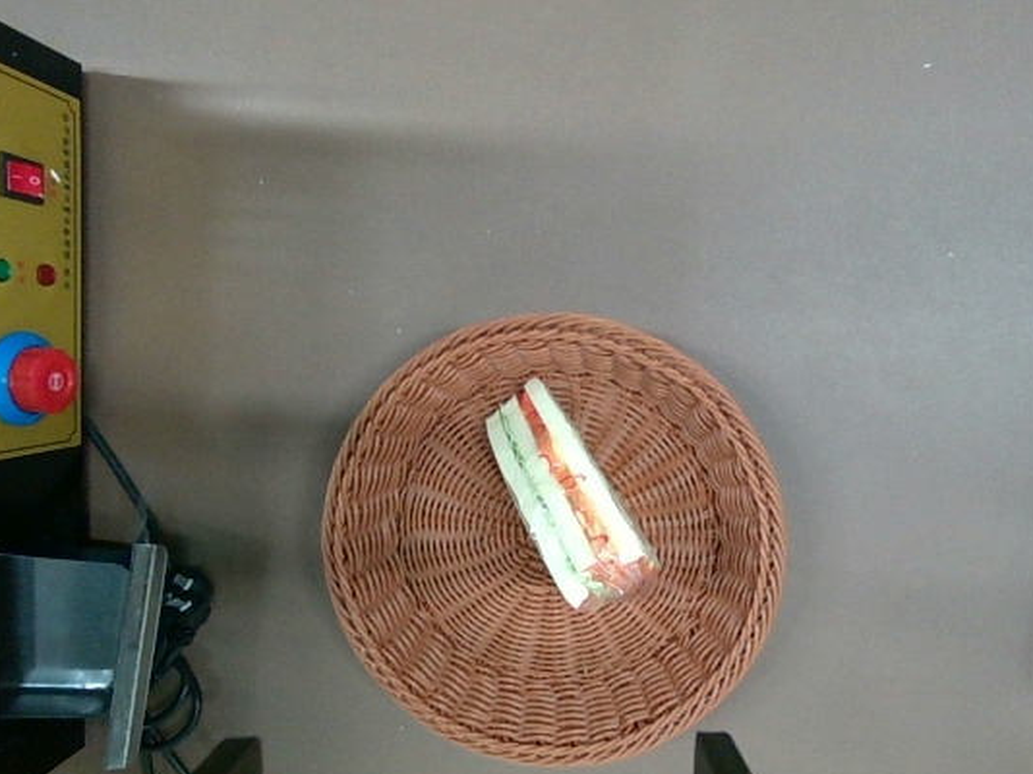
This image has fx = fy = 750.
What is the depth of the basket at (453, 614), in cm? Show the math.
Real span: about 29.0 cm
Edge pixels: (393, 377), (717, 701)
Span in the image = sqrt((717 - 393)^2 + (701 - 377)^2) = 458 px
Distance from the camera = focal length * real span / span in the image = 750 * 29.0 / 458 = 47.5 cm
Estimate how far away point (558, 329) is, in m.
0.456
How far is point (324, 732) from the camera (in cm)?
55.6
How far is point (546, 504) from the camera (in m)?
0.427
